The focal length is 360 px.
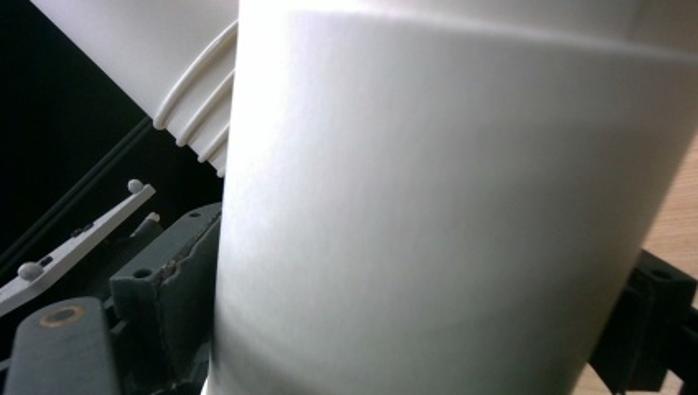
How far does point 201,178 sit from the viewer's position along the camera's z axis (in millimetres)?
1398

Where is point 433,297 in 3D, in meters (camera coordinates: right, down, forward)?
(0.013, 0.015, 0.052)

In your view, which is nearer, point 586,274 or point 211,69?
point 586,274

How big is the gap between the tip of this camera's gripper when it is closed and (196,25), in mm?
136

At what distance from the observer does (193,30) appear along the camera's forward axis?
172mm

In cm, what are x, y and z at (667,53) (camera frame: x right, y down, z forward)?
(4.0, -1.8, 4.4)

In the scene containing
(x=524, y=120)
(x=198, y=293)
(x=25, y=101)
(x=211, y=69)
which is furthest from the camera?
(x=25, y=101)

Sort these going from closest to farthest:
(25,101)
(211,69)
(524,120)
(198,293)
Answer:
(524,120), (198,293), (211,69), (25,101)

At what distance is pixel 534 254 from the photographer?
0.051 m

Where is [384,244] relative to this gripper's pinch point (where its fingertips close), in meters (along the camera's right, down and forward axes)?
(-0.004, 0.000, -0.061)

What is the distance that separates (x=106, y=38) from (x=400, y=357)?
205mm

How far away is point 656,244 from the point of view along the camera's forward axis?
7.62 inches

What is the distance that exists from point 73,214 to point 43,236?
0.099 metres

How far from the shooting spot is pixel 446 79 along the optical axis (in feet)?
0.143

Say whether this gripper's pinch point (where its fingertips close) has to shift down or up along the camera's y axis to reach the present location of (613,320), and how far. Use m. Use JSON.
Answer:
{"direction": "down", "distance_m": 0.018}

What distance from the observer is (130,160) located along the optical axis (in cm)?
126.0

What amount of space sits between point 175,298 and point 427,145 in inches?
2.09

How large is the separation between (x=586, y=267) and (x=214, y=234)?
0.071m

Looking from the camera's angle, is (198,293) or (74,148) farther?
(74,148)

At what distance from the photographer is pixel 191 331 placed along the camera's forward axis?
0.236 feet

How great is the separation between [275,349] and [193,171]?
145.1cm

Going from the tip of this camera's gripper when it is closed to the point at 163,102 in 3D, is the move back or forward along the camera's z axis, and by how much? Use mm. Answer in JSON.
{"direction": "forward", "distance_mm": 69}

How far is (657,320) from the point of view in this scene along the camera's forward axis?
0.063 meters

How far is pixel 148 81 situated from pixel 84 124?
1.291m

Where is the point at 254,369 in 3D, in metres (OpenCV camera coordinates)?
(-0.017, 0.031, 0.064)

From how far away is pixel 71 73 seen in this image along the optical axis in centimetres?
117.5

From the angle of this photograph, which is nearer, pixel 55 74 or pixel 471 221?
pixel 471 221
